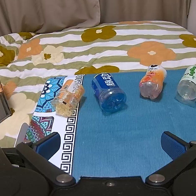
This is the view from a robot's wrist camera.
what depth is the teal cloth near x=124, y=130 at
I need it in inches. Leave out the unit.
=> 13.5
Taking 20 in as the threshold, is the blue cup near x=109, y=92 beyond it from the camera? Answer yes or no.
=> No.
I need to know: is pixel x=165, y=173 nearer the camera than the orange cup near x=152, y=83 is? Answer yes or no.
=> Yes.
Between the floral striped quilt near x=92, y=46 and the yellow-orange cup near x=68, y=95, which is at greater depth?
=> floral striped quilt
